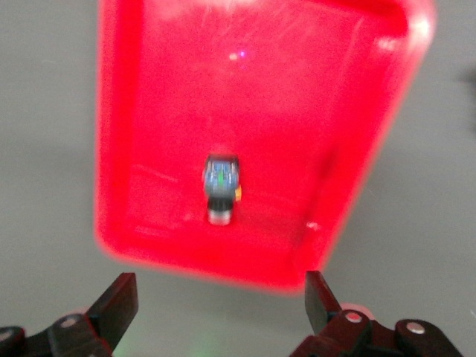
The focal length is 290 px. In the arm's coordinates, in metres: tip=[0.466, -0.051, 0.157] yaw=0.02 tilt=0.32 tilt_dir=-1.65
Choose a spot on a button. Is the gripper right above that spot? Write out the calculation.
Button: at (221, 187)
Spot straight below the gripper: (233, 190)
Error right in the image ≈ -0.012 m
Error up in the image ≈ 0.004 m
Image right, in the arm's axes = (cos(yaw), sin(yaw)) = (cos(0.02), sin(0.02)) = (1.000, 0.020)
Image up, in the arm's axes = (-sin(yaw), cos(yaw)) = (-0.020, 1.000)
Move = error right * image right + error up * image up = -0.012 * (1.000, 0.020) + 0.004 * (-0.020, 1.000) = (-0.012, 0.004) m
New position = tip + move = (0.466, -0.051) + (-0.012, 0.004) = (0.454, -0.047) m
Length of the move = sqrt((-0.012)^2 + 0.004^2) = 0.013 m
Lined up (within 0.02 m)? 0.013 < 0.02, so yes
